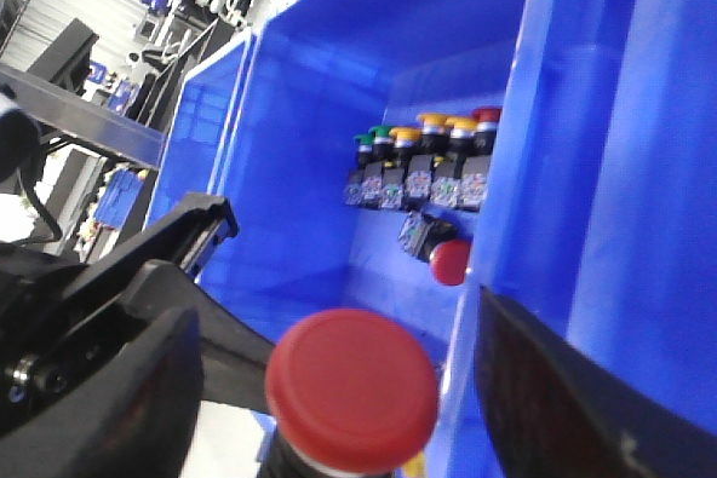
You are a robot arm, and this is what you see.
Tell me the horizontal and vertical moves to align the end effector with the red cap at [349, 380]. I need it in cm. Leave out the unit. Positive means right and down. Answer: 0.2, 1.2
Can you tell how far the red cap at [349, 380] is from the camera in cm? Leave out the unit. Answer: 12.5
